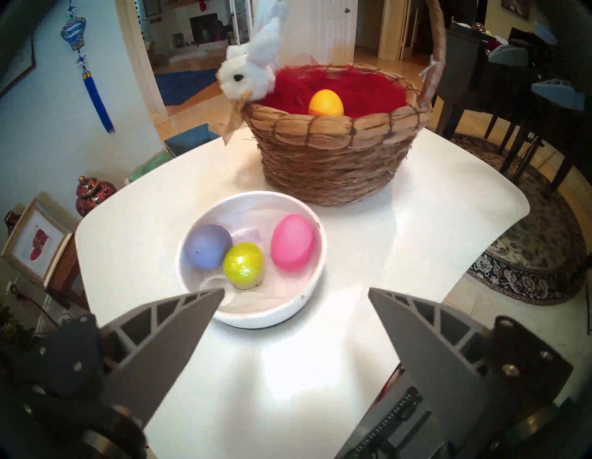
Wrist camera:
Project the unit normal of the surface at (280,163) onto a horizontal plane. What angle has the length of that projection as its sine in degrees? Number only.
82
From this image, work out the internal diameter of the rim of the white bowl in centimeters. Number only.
12.8
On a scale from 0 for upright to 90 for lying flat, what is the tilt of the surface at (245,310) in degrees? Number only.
39
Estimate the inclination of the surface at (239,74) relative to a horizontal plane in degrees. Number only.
73
